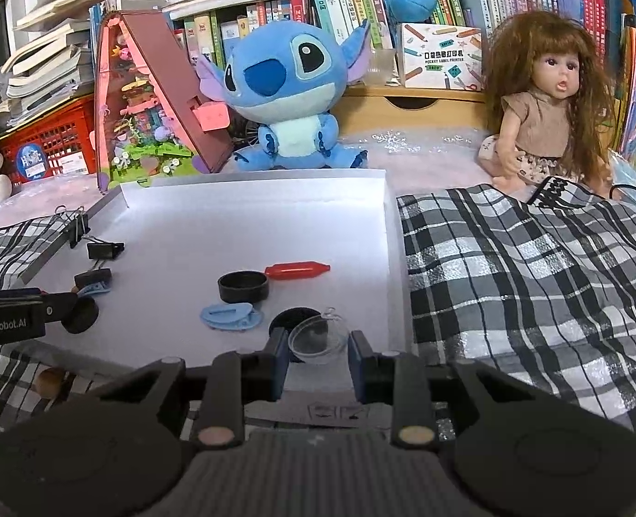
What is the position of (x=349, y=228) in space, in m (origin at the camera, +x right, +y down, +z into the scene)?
(0.026, -0.025, 0.285)

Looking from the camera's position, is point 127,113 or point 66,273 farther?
point 127,113

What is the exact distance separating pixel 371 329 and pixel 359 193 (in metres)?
0.15

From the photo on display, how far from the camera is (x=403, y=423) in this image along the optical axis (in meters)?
0.06

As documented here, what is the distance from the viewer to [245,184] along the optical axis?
1.052 feet

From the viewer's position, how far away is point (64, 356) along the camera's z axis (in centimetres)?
15.4

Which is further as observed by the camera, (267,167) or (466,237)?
(267,167)

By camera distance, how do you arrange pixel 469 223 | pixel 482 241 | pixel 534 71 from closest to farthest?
pixel 482 241, pixel 469 223, pixel 534 71

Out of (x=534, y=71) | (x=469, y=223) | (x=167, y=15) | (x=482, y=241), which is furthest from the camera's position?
(x=167, y=15)

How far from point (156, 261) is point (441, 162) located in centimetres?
34.0

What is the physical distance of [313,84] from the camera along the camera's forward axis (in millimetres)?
324

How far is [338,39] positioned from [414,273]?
38.1 cm

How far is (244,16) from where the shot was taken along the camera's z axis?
405mm

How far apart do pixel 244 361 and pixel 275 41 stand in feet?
1.08

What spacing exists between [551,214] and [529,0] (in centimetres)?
34.9

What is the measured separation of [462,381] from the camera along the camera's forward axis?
0.250 ft

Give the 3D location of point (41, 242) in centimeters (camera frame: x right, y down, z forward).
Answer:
(-31.8, -1.8, 30.2)

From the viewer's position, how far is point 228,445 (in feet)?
0.18

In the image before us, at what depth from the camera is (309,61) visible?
31.1cm

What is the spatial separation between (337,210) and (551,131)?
0.962ft

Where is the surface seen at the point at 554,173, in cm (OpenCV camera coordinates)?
(29.2, -10.4, 34.2)

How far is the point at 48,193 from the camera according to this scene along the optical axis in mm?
439

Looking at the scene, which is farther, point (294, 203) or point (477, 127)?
point (477, 127)
